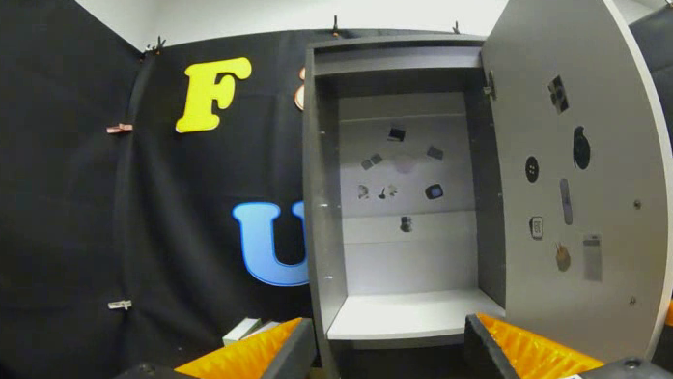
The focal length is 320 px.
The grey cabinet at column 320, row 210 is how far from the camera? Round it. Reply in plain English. 60 cm or so.
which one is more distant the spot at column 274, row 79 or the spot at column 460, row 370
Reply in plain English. It's the spot at column 274, row 79.
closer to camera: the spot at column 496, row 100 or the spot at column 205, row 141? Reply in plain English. The spot at column 496, row 100 is closer to the camera.
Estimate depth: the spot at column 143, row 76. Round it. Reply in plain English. Approximately 104 cm.
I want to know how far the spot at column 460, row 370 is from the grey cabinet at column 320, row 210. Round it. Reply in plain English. 52 cm
